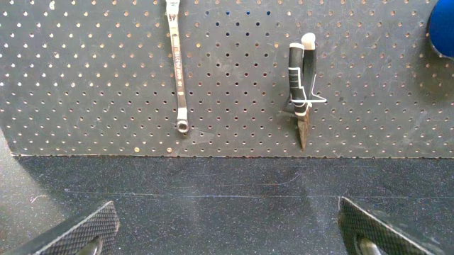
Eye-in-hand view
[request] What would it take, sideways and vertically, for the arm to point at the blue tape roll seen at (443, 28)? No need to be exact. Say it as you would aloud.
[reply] two hundred fifty-two millimetres to the right; fifty-eight millimetres up
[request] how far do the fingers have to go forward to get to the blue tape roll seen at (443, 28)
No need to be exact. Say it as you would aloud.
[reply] two hundred forty-eight millimetres
